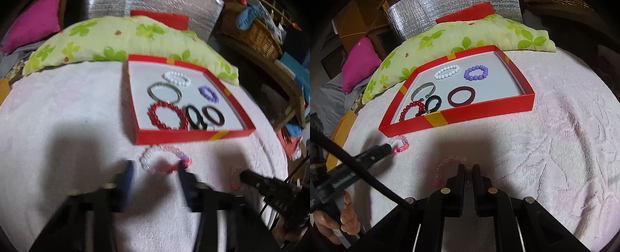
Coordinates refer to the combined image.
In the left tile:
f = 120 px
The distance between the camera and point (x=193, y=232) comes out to 9.0 centimeters.
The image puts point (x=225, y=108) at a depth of 25.7 centimeters.
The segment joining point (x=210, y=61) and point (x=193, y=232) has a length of 47.3 centimeters.
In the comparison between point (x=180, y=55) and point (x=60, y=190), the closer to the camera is point (x=60, y=190).
